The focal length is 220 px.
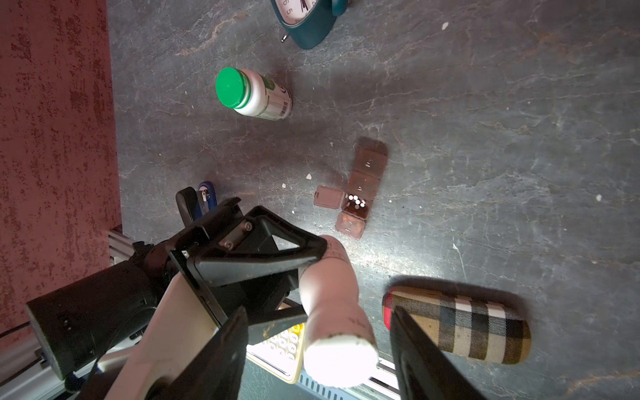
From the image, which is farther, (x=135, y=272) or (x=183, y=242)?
(x=135, y=272)

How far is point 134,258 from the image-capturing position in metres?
0.215

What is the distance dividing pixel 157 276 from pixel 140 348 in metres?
0.096

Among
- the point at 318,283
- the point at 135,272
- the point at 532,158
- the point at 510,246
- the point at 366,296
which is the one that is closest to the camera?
the point at 318,283

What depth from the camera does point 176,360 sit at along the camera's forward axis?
12.7 centimetres

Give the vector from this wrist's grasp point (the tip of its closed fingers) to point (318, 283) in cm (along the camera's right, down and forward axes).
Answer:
(0.2, -0.6, 2.5)

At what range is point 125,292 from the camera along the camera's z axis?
0.585 ft

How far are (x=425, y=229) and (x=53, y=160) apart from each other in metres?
0.753

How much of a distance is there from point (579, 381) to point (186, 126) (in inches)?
26.26

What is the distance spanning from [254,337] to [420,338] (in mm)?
126

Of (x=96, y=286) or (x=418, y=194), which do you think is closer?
(x=96, y=286)

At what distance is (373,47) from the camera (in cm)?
28.9

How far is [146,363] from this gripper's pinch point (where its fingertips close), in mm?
89

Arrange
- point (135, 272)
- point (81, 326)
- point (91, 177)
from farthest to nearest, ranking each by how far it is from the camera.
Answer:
1. point (91, 177)
2. point (135, 272)
3. point (81, 326)

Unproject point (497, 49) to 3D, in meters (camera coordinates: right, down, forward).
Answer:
(0.195, -0.146, 0.242)

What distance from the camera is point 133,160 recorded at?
0.520 meters

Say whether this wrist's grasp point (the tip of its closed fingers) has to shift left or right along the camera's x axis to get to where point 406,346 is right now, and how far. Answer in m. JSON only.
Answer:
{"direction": "right", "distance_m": 0.031}

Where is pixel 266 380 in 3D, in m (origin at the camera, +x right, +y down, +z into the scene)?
(-0.099, 0.351, 0.452)

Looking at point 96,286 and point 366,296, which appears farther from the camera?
point 366,296

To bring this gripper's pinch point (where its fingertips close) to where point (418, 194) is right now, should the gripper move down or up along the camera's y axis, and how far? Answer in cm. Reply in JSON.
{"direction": "up", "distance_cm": 5.1}

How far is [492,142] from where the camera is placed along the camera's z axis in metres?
0.256

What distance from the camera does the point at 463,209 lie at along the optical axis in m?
0.278

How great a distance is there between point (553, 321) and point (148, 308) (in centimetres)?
42.4

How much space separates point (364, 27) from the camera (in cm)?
29.0

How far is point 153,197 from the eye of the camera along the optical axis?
1.678 ft

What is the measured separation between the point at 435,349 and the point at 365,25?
13.03 inches

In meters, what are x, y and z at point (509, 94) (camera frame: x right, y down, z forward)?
(0.210, -0.102, 0.244)
